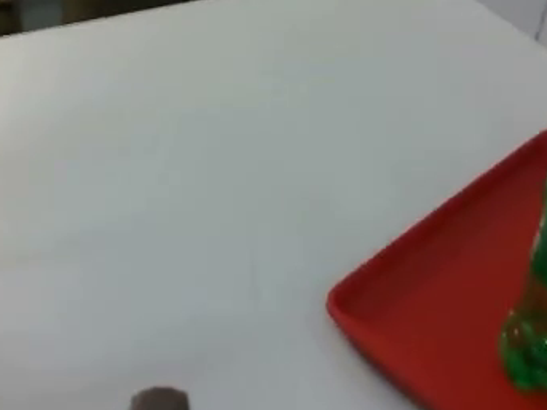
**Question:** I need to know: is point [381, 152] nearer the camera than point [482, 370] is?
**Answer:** No.

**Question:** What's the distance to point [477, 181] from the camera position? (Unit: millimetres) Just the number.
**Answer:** 828

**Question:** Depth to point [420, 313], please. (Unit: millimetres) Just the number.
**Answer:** 727

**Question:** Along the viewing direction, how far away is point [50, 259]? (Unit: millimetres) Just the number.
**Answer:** 736

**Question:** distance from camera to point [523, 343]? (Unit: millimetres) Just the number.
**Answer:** 672

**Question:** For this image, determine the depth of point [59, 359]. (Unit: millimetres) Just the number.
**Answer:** 661

